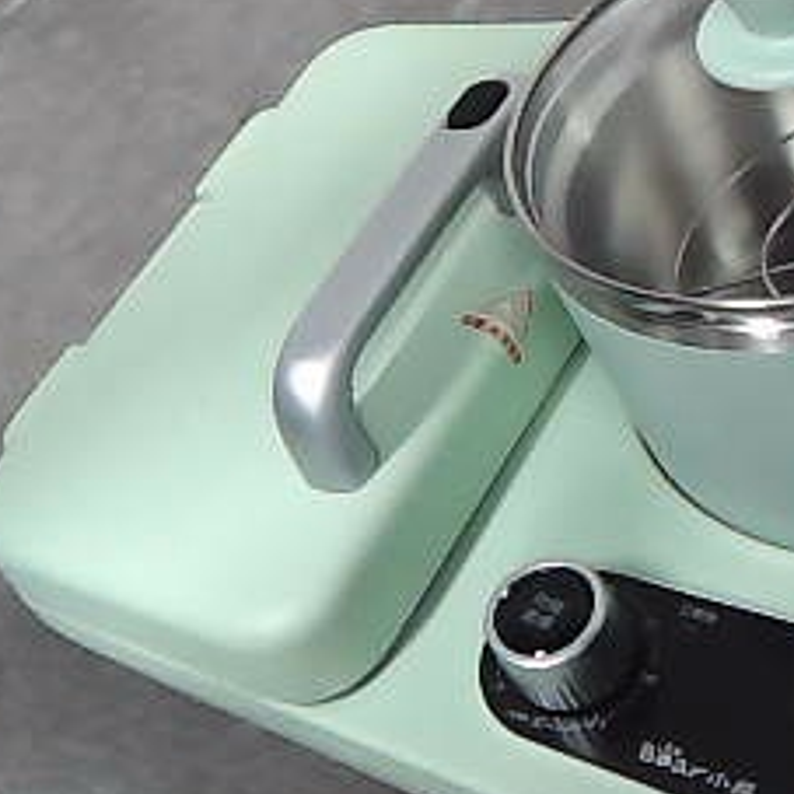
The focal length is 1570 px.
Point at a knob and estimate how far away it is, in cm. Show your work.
Pixel: (564, 641)
Opposite edges: (507, 580), (618, 691)
Apparent size = √((618 - 507)² + (691 - 580)²) = 157 px
Real size ≈ 3.9 cm
Depth = focal length · real size / apparent size = 1570 · 3.9 / 157 = 39.0 cm
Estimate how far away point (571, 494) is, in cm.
44.8
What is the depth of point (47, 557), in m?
0.499
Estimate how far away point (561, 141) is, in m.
0.421
